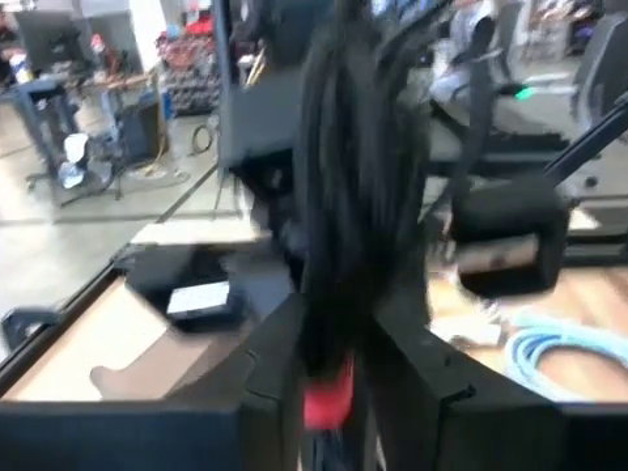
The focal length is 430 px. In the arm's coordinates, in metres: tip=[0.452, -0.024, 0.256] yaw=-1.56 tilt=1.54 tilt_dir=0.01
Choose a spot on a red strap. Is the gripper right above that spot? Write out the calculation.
Red strap: at (327, 395)
Spot straight below the gripper: (334, 313)
Gap right in the picture ≈ -0.003 m
Gap up in the picture ≈ -0.001 m
Picture right, in the arm's axes = (cos(yaw), sin(yaw)) = (cos(-1.56), sin(-1.56)) = (0.011, -1.000)
Picture up, in the arm's axes = (-sin(yaw), cos(yaw)) = (1.000, 0.011)
Move = gap right × picture right + gap up × picture up = -0.003 × (0.011, -1.000) + (-0.001) × (1.000, 0.011) = (-0.001, 0.003) m
New position = tip + move = (0.452, -0.024) + (-0.001, 0.003) = (0.451, -0.021) m
Length of the move = √((-0.001)² + 0.003²) = 0.003 m
Lined up (within 0.02 m)? 0.003 < 0.02, so yes
